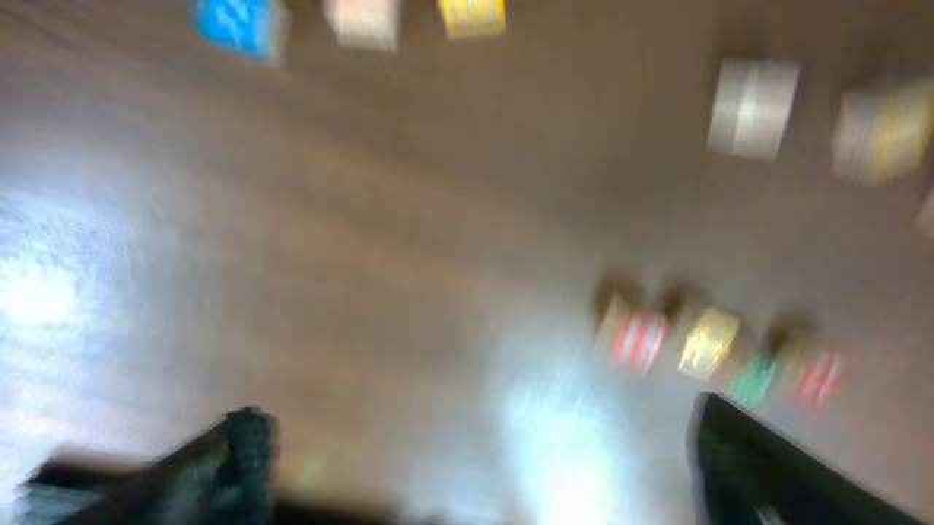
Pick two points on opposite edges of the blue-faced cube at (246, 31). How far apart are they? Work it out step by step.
True size ≈ 4.5 cm
Edge pixels: (200, 31), (286, 31)
Size in pixels = 286 - 200 = 86 px
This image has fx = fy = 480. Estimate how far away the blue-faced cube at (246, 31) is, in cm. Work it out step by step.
Depth = focal length × true size / size in pixels = 480 × 4.5 / 86 = 25.1 cm
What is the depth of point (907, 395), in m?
0.409
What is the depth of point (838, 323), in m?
0.373
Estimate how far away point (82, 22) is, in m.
0.254
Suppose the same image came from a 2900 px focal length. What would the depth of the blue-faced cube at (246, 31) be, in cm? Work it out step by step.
Depth = focal length × true size / size in pixels = 2900 × 4.5 / 86 = 151.7 cm
